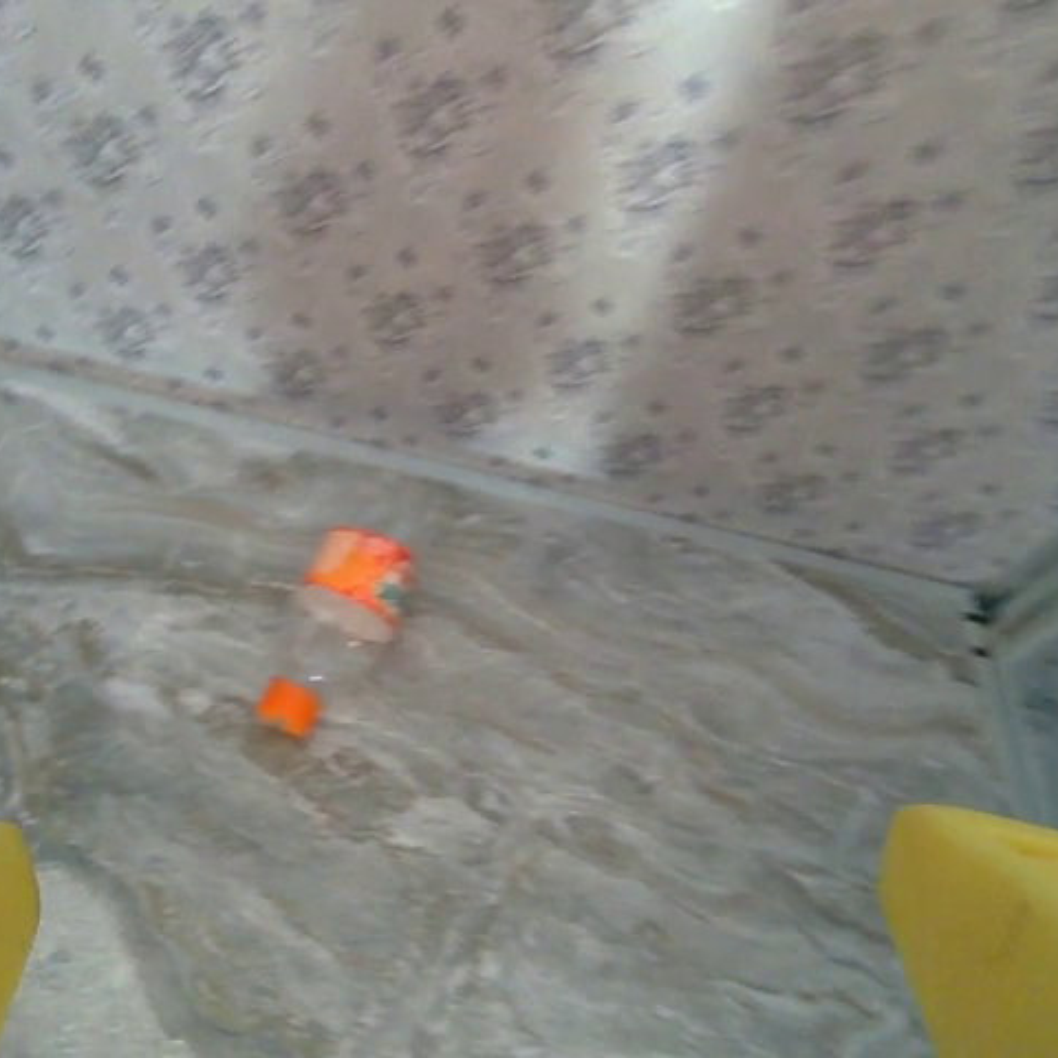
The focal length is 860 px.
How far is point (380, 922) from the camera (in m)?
0.417
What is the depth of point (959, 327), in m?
0.475
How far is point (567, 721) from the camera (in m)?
0.498
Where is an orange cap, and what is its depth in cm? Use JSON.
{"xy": [292, 706], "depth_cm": 44.0}
